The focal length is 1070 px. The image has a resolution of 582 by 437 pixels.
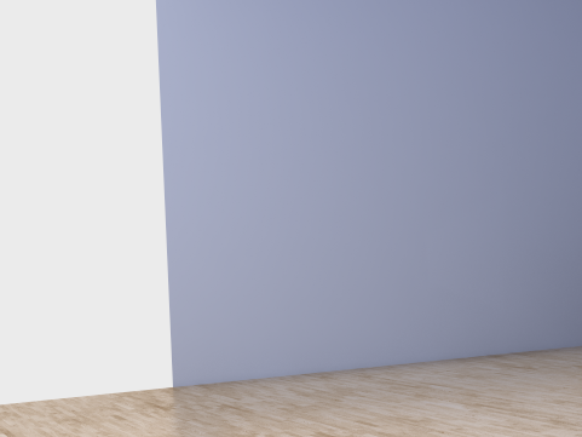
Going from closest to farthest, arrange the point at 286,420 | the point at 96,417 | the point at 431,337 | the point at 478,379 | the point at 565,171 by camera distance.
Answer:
the point at 286,420 → the point at 96,417 → the point at 478,379 → the point at 431,337 → the point at 565,171

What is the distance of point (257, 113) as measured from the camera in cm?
636

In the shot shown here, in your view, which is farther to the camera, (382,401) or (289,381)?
(289,381)

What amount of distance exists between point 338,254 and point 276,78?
1122mm

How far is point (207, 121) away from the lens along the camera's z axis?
20.4 feet

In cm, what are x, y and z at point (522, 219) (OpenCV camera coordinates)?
(154, 1, 709)

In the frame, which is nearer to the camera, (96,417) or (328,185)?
(96,417)

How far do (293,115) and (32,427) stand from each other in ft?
8.31

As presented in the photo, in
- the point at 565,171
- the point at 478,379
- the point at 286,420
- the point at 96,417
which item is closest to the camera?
the point at 286,420

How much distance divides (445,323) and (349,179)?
113 cm

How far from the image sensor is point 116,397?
5729 mm

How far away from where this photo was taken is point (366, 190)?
662 centimetres

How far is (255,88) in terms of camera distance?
636cm

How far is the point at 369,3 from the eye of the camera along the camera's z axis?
670 centimetres

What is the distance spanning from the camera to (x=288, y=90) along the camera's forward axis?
6443 millimetres

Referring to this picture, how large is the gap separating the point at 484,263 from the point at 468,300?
27 centimetres

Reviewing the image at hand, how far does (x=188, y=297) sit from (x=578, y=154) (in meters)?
2.96

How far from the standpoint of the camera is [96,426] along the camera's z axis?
15.6 ft

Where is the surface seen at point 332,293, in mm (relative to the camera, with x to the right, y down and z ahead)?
(251, 455, 6495)

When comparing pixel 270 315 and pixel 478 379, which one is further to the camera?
pixel 270 315

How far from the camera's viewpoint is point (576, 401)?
4.71 metres

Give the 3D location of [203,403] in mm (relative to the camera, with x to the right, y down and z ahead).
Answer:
(-427, 912, 5303)

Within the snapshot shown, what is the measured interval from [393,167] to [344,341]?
114 centimetres
